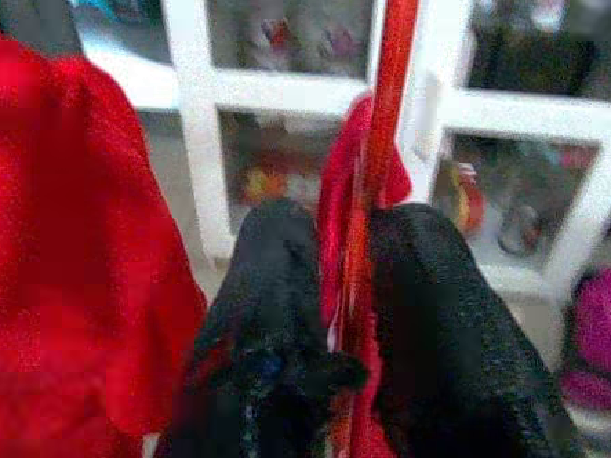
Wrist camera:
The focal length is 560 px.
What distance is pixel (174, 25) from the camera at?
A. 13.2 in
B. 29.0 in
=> B
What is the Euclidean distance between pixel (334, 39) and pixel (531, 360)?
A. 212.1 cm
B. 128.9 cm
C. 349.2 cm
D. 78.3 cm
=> D
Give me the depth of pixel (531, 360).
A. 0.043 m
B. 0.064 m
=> B
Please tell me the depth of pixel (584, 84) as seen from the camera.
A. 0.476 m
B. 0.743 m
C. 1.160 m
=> B
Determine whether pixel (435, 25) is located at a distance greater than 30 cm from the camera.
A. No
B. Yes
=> B
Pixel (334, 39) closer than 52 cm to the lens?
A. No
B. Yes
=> A
